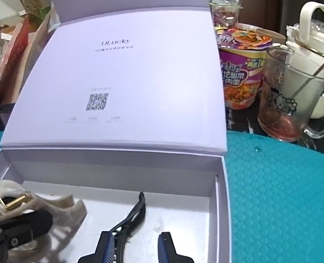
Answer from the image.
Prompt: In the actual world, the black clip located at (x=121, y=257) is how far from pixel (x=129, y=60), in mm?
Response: 184

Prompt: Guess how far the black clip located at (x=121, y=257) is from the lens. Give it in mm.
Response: 139

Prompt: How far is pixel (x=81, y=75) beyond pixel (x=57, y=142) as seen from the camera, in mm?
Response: 38

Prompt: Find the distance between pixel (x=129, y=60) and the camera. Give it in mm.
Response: 216

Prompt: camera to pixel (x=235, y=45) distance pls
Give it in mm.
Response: 267

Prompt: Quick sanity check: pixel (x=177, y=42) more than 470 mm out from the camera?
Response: No.

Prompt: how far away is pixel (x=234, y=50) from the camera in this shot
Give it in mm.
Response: 262

